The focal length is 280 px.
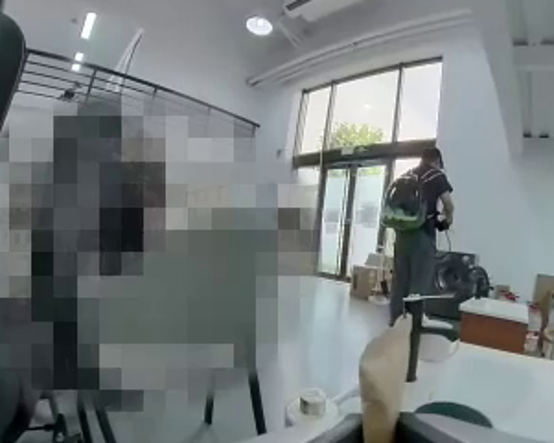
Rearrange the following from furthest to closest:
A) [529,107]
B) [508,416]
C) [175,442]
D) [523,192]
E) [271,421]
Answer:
1. [523,192]
2. [529,107]
3. [271,421]
4. [175,442]
5. [508,416]

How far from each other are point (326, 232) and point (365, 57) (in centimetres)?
350.9

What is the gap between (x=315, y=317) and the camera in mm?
2675

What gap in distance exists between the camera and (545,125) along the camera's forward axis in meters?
2.343

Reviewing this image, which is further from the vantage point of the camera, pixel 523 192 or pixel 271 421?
pixel 523 192

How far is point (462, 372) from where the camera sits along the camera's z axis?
1.567 feet

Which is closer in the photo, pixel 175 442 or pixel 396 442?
pixel 396 442

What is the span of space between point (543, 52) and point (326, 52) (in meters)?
4.438

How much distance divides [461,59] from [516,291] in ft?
12.363

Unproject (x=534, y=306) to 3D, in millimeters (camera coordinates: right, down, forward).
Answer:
(3034, 915, 2270)

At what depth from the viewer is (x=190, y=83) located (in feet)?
19.665

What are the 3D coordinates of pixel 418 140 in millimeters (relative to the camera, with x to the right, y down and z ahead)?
(2243, -1448, 4246)

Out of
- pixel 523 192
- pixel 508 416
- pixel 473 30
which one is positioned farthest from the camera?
pixel 473 30

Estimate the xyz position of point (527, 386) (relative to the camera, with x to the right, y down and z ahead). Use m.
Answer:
(0.524, 0.350, 0.364)

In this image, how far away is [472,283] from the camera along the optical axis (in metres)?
2.554

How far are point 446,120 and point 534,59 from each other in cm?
235.8

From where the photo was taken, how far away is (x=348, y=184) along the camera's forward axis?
5.239 meters

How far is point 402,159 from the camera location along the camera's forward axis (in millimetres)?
4453

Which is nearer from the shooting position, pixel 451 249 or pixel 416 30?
pixel 451 249

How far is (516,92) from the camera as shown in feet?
6.062

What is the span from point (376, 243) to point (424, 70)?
3.296 m

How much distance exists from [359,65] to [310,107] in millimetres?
1505

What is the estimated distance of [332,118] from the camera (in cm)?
579.7
